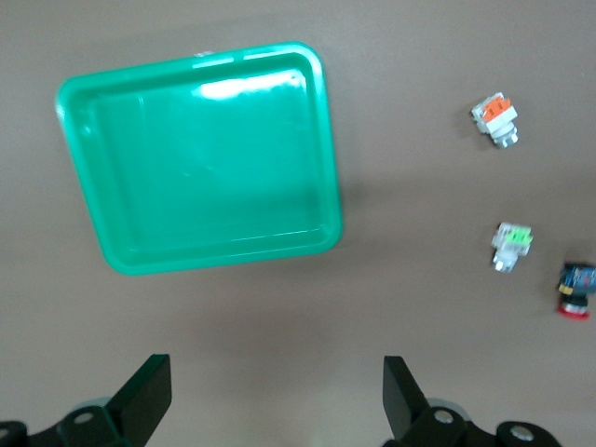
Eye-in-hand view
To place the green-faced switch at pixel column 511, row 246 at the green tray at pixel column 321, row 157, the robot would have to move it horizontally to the left in the image.
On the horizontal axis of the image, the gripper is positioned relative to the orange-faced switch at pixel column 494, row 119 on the left.
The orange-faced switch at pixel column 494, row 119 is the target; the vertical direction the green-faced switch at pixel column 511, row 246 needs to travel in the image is up.
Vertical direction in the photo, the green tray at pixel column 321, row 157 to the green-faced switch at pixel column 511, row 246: down.
